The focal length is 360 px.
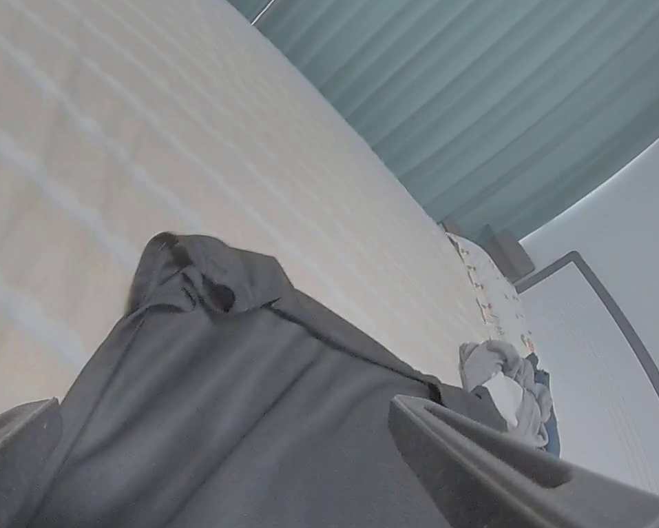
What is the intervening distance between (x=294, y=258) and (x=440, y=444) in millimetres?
295

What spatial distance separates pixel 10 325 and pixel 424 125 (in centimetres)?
168.4

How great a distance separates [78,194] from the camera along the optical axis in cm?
18.4

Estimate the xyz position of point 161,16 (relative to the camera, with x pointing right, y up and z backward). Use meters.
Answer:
(-0.250, 0.406, -0.451)

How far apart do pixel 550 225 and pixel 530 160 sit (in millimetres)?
366

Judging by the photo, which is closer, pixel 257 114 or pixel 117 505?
pixel 117 505

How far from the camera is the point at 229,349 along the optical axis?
22.8 cm

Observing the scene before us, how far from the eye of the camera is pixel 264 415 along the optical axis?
22.7cm

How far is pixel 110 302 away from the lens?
172mm

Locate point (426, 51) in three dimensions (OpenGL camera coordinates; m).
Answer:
(0.449, 0.862, -1.373)

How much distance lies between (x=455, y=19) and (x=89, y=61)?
4.986 ft

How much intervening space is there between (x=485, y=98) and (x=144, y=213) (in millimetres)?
1657

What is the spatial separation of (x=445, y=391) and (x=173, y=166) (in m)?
0.435

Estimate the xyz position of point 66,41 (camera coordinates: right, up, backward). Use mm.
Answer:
(-235, 212, -233)

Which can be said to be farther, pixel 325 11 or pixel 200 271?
pixel 325 11

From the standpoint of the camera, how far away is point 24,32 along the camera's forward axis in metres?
0.191

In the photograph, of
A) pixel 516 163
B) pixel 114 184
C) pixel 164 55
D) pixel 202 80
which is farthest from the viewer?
pixel 516 163

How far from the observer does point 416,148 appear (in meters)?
1.627

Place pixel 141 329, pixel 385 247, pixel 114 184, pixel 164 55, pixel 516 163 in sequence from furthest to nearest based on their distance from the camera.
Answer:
1. pixel 516 163
2. pixel 385 247
3. pixel 164 55
4. pixel 114 184
5. pixel 141 329

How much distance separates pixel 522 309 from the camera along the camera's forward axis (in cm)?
148.8

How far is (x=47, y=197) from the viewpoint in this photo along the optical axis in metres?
0.163

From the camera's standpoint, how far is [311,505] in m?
0.220

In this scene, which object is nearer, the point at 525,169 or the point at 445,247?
the point at 445,247
